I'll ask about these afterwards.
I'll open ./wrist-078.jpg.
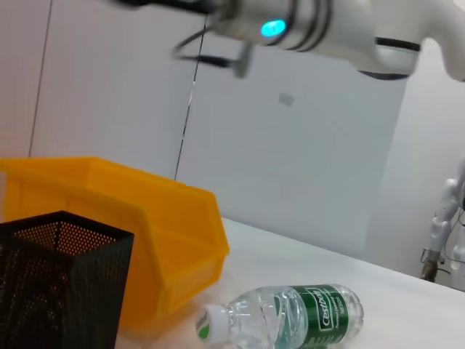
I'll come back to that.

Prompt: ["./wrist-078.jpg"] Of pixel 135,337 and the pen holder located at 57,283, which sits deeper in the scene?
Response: pixel 135,337

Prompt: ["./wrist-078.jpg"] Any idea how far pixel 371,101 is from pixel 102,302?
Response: 64.0 centimeters

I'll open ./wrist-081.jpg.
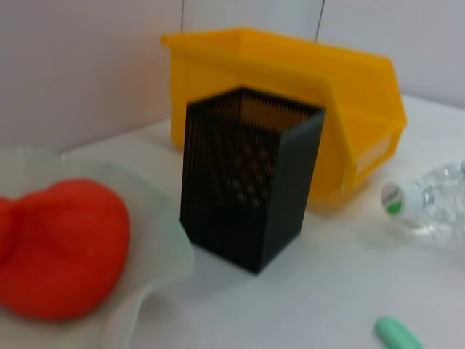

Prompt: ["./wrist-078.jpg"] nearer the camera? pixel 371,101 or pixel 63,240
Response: pixel 63,240

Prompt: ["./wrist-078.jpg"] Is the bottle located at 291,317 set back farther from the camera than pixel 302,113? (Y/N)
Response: N

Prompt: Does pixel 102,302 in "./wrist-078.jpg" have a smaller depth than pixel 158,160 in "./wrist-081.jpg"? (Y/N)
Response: Y

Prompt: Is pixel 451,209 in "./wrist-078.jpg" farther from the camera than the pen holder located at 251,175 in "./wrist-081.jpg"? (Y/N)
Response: Y

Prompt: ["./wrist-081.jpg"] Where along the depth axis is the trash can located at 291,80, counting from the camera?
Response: 36.5 centimeters

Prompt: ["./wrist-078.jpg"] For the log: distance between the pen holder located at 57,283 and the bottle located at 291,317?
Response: 22.1 centimeters

